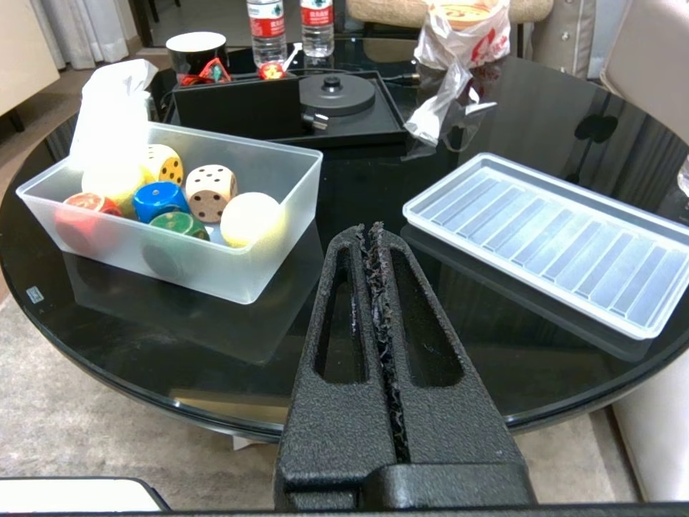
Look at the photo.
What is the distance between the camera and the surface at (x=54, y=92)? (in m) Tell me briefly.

Approximately 1.854 meters.

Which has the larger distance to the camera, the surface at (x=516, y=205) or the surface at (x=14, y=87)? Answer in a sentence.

The surface at (x=14, y=87) is the more distant one.

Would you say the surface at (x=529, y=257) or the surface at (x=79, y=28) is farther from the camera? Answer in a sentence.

My answer is the surface at (x=79, y=28).

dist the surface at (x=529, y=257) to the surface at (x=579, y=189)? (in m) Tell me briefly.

Approximately 0.131 meters.

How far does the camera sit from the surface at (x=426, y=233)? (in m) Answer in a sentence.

It's 0.506 meters away.

